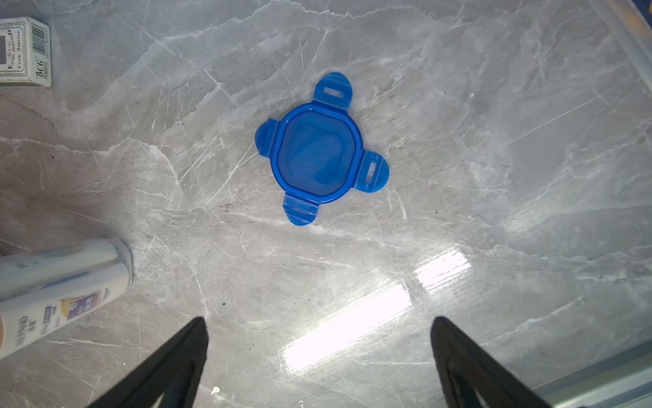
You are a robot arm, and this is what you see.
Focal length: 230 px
How far should the end effector advance along its axis to be level with the blue lid at pixel 311,143?
A: 15 cm B: 7 cm
A: 15 cm
Is the closest approach of the TCP's axis to the blue lid at pixel 311,143 within 2 cm?
A: Yes B: No
B: No
